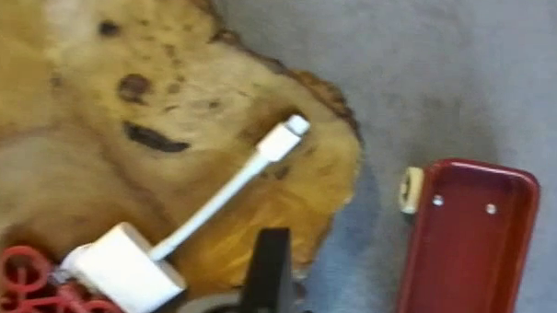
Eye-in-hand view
Prompt: Taking depth into account, what's the distance between the white lightning digital av adapter located at (126,272) and the red trolley located at (467,275) (cm)? Round it.
Response: 16

Prompt: From where this photo was taken, how far away is the point at (525,233) (cm)? Round it.
Response: 30

Prompt: what is distance of the white lightning digital av adapter located at (126,272) to the camera
I need it in cm. Round it.
Response: 28

Prompt: Is the red trolley located at (467,275) out past 20 centimetres from the camera?
Response: Yes.

Prompt: How far into the scene is the point at (183,54), counting from the camera (cm)? Round it.
Response: 24

Prompt: Please report the distance between the lens and the point at (158,251). I need it in cm. Round it.
Response: 28

Prompt: Camera distance of the point at (461,166) (cm)? Round it.
Response: 30

Prompt: What's the straight distance from the point at (183,54) over to the point at (246,206) (cm)? Round it.
Response: 7

